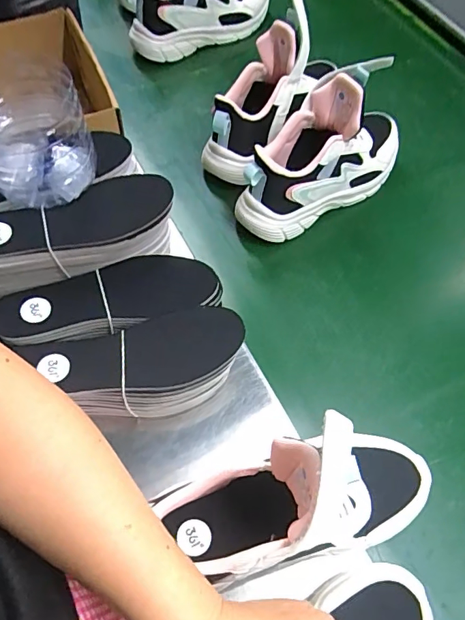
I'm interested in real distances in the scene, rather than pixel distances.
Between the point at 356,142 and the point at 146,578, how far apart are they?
0.52 metres

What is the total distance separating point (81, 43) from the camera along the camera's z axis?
24.24 inches

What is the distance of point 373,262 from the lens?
1.966 feet

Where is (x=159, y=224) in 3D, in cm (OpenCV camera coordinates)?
(-7.1, -8.1, 46.4)

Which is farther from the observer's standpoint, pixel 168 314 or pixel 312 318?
pixel 312 318

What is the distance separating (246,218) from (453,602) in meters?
0.45

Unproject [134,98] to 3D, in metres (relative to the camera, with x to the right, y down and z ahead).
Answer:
(-0.147, -0.312, 0.736)

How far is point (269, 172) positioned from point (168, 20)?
0.38 meters

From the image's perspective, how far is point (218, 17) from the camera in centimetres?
77.5

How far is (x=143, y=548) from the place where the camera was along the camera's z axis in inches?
8.83

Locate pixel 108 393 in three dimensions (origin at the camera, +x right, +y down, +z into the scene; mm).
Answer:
(-108, 73, 400)

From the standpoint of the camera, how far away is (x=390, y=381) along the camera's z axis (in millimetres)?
491

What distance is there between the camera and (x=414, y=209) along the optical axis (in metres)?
0.65

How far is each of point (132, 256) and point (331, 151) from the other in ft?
0.82

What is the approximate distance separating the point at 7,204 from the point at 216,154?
26.8 centimetres

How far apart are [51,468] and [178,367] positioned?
0.633 ft

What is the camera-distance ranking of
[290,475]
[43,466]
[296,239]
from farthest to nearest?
1. [296,239]
2. [290,475]
3. [43,466]

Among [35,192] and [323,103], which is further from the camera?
[323,103]

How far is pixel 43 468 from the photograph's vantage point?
8.72 inches

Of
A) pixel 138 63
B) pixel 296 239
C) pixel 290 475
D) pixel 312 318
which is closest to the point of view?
pixel 290 475

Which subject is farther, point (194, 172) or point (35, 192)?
point (194, 172)

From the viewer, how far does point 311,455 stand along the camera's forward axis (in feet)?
0.94

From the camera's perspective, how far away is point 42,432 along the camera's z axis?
0.745ft
